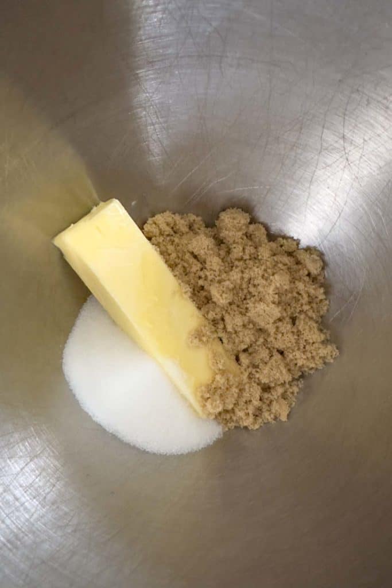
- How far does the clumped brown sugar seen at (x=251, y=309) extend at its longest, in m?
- 0.116 metres.
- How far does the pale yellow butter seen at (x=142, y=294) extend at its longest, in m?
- 0.109 metres.
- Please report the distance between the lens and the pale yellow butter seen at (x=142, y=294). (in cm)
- 46.0 centimetres.
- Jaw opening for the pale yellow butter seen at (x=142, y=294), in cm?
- 3.9 centimetres.
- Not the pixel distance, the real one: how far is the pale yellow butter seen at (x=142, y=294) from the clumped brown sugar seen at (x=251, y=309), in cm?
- 5.9 centimetres.
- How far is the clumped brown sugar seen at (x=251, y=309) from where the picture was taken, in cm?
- 46.8 centimetres.
